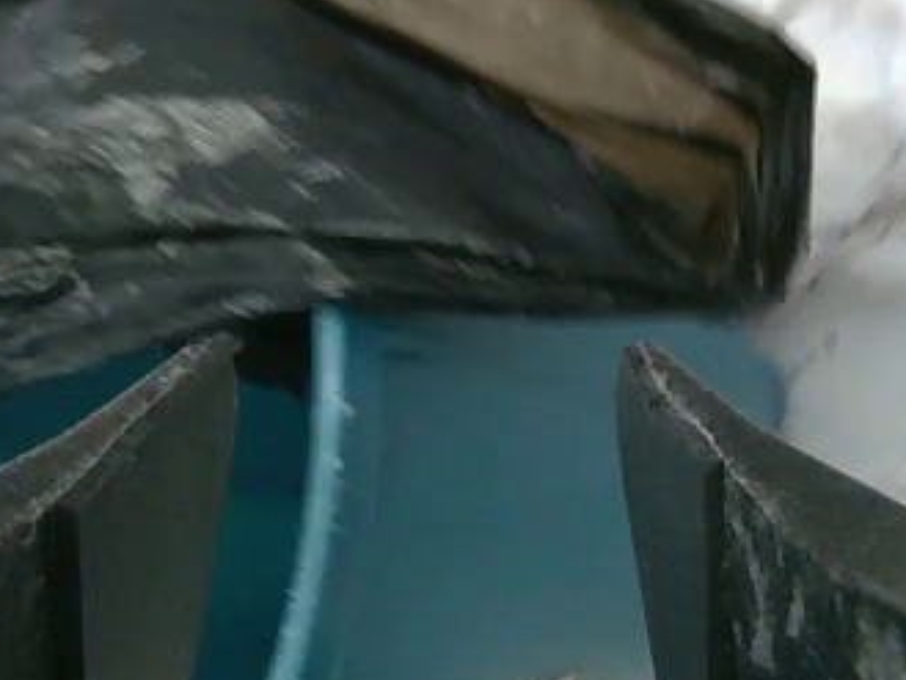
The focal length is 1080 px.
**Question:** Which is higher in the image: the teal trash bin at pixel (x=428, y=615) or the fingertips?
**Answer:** In the image, the fingertips appear higher than the teal trash bin at pixel (x=428, y=615).

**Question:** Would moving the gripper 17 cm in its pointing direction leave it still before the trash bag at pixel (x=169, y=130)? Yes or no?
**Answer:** No

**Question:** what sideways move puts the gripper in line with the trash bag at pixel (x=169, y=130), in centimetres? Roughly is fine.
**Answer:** Maybe 5 cm left.

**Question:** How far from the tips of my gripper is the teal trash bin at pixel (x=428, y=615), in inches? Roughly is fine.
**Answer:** 3 in from the fingertips.

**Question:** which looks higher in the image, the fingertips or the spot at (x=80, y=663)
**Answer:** In the image, the fingertips appear higher than the spot at (x=80, y=663).

